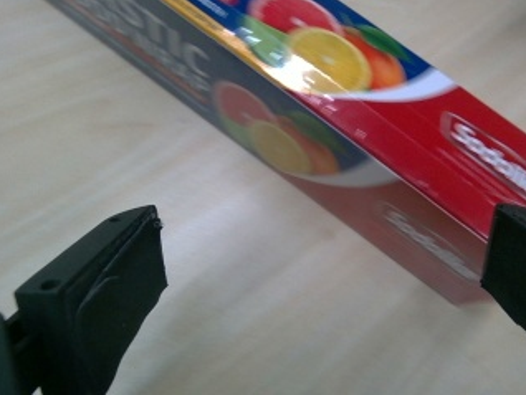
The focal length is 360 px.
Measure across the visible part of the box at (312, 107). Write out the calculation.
Real size ≈ 7.2 cm
Opposite edges: (270, 166), (374, 25)
Size in pixels = √((374 − 270)² + (166 − 25)²) = 175 px
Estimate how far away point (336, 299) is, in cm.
15.4
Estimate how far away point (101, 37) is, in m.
0.169
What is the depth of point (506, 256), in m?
0.084
